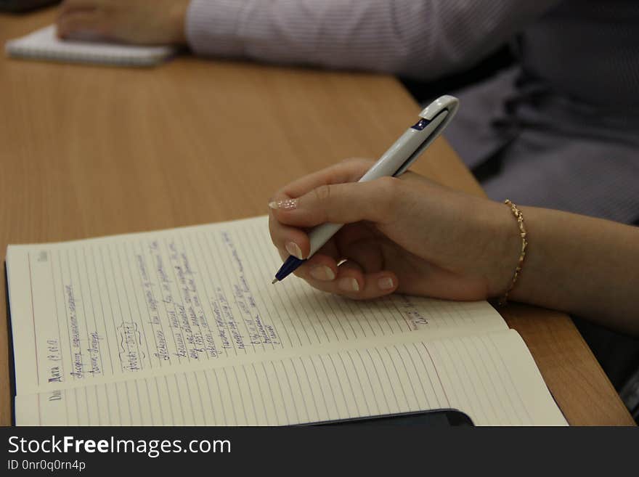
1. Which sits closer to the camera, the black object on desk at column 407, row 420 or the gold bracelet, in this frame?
It looks like the black object on desk is nearer.
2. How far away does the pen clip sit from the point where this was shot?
It's 18.5 inches away.
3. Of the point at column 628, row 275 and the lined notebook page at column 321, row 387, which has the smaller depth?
The lined notebook page at column 321, row 387, it seems.
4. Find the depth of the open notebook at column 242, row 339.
Roughly 17.5 inches.
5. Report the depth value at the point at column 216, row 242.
About 20.0 inches.
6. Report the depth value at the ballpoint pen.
I'd estimate 18.4 inches.
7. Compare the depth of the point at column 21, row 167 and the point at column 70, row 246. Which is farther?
The more distant is the point at column 21, row 167.
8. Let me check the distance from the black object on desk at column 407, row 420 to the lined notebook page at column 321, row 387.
Straight line: 1.4 inches.
